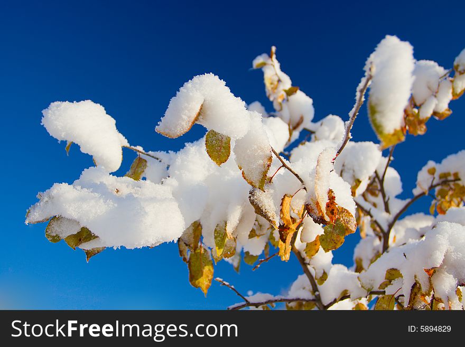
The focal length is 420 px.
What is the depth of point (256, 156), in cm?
30.6
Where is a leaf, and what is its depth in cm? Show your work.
Position in the image: (201, 269)
Endpoints: (200, 245), (205, 296)
Apparent span = sqrt((205 - 200)^2 + (296 - 245)^2) = 51 px
Physical span ≈ 5.0 cm
Depth = focal length * physical span / apparent span = 420 * 5.0 / 51 = 41.2 cm
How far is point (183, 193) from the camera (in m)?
0.362
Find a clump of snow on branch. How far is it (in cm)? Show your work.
Position in the image: (86, 130)
Endpoints: (49, 106), (122, 155)
Apparent span = sqrt((122 - 49)^2 + (155 - 106)^2) = 88 px
Physical span ≈ 7.0 cm
Depth = focal length * physical span / apparent span = 420 * 7.0 / 88 = 33.4 cm
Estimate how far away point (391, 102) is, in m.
0.213
